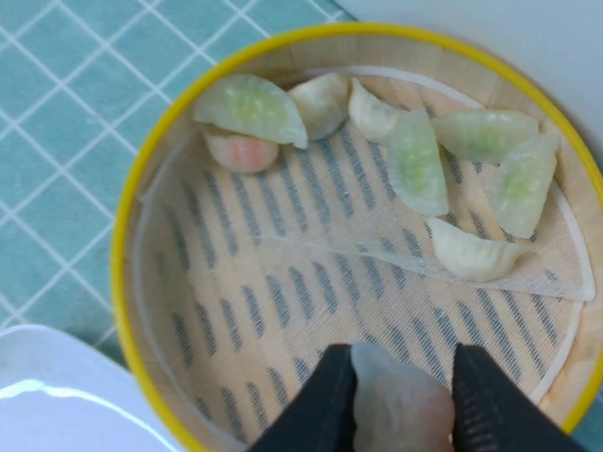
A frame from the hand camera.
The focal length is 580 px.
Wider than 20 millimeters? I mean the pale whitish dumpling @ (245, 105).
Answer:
Yes.
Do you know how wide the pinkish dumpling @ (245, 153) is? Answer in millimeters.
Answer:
Close to 20 millimeters.
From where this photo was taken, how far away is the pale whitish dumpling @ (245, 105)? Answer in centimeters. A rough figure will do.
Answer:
The camera is 31 centimeters from the pale whitish dumpling @ (245, 105).
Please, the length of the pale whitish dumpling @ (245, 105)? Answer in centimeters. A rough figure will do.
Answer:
5 centimeters end to end.
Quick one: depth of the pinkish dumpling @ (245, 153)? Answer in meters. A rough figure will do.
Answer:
The pinkish dumpling @ (245, 153) sits about 0.32 meters away.
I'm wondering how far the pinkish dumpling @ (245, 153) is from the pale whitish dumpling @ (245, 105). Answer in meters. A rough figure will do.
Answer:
Roughly 0.03 meters in a straight line.
